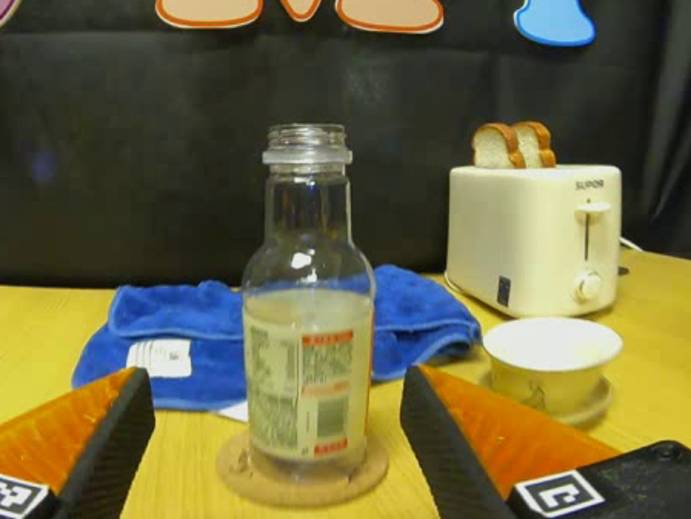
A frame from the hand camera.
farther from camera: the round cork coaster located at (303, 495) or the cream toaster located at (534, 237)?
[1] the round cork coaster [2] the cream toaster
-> 2
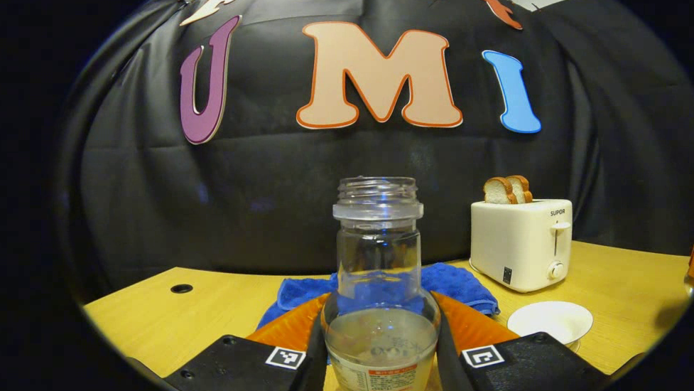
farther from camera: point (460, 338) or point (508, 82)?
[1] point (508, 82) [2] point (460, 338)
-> 1
